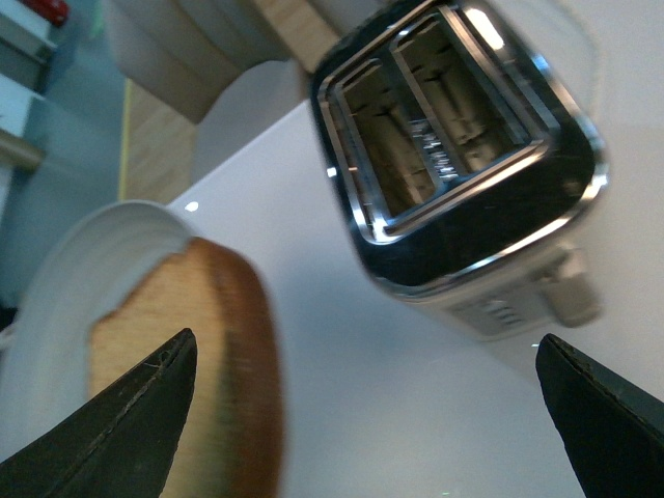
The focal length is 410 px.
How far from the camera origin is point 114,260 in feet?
0.888

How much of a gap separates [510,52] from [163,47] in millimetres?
1261

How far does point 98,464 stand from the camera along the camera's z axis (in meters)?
0.064

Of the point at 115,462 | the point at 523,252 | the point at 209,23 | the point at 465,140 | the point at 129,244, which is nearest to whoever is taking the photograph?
the point at 115,462

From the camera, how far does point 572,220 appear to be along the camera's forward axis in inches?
7.99

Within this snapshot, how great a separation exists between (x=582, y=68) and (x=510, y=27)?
0.714ft

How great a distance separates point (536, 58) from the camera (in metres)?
0.244

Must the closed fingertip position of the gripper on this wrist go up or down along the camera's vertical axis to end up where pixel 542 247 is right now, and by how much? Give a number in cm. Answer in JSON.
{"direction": "up", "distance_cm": 2.6}

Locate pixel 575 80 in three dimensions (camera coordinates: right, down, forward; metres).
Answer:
(0.250, -0.178, 0.420)

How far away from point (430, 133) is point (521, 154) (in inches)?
2.42

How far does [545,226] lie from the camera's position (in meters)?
0.206

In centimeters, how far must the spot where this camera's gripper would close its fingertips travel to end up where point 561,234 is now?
15.5

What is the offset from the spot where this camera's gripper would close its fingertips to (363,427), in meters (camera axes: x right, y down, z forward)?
(0.024, 0.156, 0.322)

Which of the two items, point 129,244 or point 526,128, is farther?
point 129,244

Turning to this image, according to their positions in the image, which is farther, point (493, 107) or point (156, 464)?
point (493, 107)

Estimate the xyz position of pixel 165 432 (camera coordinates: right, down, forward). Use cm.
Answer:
(-3.4, 3.7, 8.5)

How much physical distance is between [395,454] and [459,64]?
0.357 metres

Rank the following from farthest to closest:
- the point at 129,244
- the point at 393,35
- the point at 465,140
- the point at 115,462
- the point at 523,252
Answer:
the point at 465,140, the point at 393,35, the point at 129,244, the point at 523,252, the point at 115,462

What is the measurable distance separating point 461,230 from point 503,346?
19.2 cm

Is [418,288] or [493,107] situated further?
[493,107]

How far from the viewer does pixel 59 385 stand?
0.884 ft

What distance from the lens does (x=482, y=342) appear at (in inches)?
15.15

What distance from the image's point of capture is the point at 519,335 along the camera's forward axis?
14.47 inches

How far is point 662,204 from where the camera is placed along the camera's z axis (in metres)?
0.343

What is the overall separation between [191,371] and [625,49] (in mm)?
504

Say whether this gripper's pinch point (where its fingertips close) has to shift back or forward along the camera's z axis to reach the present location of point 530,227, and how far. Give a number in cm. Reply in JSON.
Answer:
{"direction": "forward", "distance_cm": 10.9}

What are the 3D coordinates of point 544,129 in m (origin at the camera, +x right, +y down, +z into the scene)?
(0.115, -0.067, 0.222)
